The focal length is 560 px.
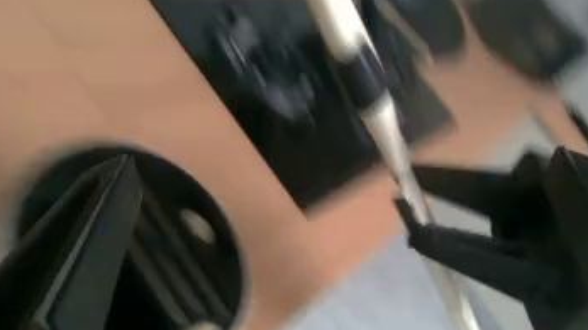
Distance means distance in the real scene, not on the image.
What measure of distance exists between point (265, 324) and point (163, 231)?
31.1 cm

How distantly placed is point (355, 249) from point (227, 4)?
0.421 metres

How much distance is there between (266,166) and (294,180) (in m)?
0.044

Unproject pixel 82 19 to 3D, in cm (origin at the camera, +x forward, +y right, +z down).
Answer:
(63.8, -24.0, -16.5)

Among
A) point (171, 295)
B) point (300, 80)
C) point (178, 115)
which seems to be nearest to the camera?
point (171, 295)

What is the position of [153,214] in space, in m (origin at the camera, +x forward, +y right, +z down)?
(0.290, -0.074, 0.026)

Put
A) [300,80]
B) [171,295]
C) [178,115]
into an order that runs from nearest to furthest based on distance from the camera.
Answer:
1. [171,295]
2. [178,115]
3. [300,80]

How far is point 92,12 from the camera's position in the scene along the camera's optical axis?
25.77 inches

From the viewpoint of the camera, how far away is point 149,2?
0.740 metres

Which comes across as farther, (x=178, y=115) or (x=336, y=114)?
(x=336, y=114)

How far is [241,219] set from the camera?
2.074 ft

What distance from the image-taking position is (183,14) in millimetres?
772

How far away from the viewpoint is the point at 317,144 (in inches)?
33.01

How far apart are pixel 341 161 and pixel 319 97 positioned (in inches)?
4.92

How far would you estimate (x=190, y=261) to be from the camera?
293mm

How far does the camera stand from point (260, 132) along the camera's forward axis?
2.465 ft

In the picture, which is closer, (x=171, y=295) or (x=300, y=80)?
(x=171, y=295)

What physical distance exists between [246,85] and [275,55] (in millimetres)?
121

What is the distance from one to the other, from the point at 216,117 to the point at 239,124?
0.038m

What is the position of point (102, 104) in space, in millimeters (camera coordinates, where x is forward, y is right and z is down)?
(588, -201, -64)

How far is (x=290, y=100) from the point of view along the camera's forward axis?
0.850 metres

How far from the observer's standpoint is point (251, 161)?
70.9 cm
